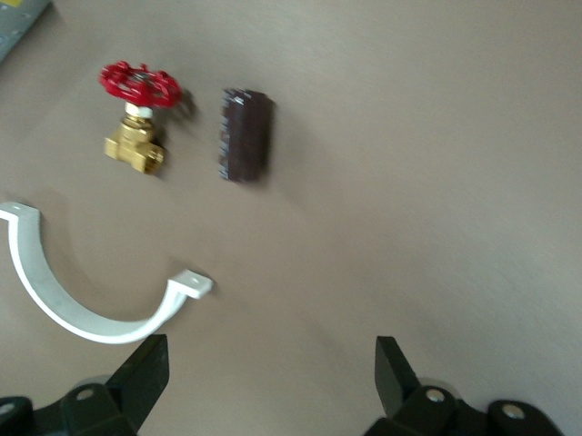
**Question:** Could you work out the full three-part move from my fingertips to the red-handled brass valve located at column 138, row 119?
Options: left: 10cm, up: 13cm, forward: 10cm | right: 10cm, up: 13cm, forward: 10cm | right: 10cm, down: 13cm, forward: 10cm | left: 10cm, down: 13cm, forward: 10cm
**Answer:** left: 10cm, up: 13cm, forward: 10cm

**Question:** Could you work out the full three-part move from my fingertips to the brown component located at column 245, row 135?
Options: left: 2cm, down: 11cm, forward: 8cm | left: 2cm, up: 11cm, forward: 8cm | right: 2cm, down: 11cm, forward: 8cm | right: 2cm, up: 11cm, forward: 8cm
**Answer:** left: 2cm, up: 11cm, forward: 8cm

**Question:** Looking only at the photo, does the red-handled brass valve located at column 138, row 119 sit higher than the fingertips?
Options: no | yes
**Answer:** yes

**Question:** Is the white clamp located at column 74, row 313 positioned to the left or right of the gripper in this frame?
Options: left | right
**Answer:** left

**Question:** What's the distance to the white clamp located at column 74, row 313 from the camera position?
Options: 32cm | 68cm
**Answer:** 32cm

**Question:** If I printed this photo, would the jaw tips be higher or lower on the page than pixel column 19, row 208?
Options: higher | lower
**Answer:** lower

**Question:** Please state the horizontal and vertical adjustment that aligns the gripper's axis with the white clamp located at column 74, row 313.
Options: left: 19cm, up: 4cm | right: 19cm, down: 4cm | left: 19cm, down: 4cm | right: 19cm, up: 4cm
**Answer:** left: 19cm, down: 4cm

